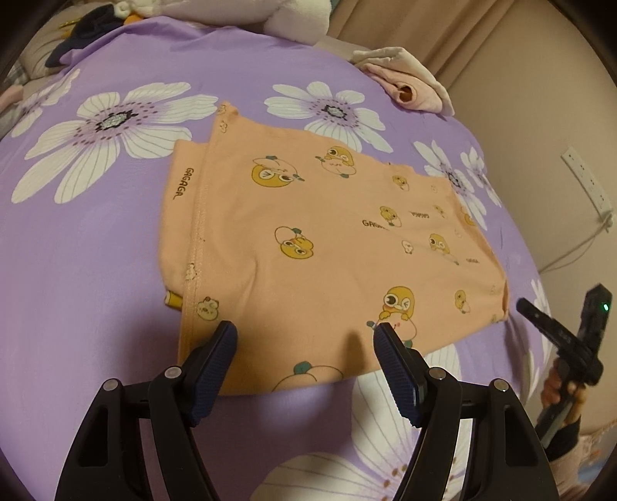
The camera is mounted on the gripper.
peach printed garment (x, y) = (319, 246)
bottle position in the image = Not found
